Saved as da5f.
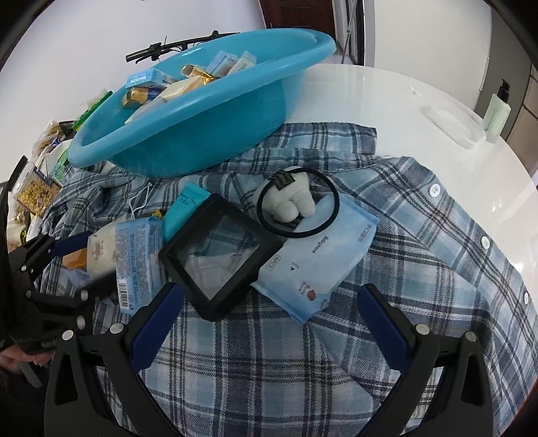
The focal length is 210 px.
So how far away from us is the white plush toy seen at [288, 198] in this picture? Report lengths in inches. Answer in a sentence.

The depth at the white plush toy seen at [288, 198] is 5 inches.

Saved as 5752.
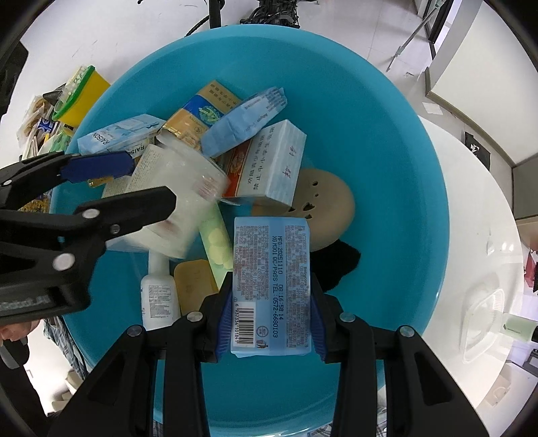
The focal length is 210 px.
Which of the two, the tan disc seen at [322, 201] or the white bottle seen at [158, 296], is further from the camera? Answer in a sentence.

Depth comparison of the tan disc seen at [322, 201] and the white bottle seen at [158, 296]: the farther is the white bottle.

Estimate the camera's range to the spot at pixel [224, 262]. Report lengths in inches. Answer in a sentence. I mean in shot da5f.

From the look of it, the spot at pixel [224, 262] is 6 inches from the camera.

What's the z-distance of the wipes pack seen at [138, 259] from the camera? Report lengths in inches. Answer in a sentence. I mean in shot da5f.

The depth of the wipes pack seen at [138, 259] is 5 inches.

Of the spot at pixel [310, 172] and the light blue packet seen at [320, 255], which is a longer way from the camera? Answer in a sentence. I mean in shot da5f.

Between the light blue packet seen at [320, 255] and the spot at pixel [310, 172], the one that lies farther from the camera is the spot at pixel [310, 172].

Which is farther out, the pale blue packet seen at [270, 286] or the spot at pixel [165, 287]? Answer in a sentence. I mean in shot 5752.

Of the pale blue packet seen at [270, 286] and the spot at pixel [165, 287], the one sitting further away is the spot at pixel [165, 287].

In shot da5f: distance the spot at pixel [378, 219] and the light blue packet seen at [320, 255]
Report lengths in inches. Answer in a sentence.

Measured point to point, the spot at pixel [378, 219] and the light blue packet seen at [320, 255] are 2 inches apart.

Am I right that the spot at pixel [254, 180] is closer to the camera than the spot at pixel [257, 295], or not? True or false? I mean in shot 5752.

False

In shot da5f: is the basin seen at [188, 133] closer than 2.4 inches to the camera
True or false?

False

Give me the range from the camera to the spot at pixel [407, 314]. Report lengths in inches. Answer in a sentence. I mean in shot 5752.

The range from the camera to the spot at pixel [407, 314] is 3 inches.

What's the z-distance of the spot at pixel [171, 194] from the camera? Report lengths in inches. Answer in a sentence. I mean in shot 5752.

Looking through the camera, the spot at pixel [171, 194] is about 4 inches away.

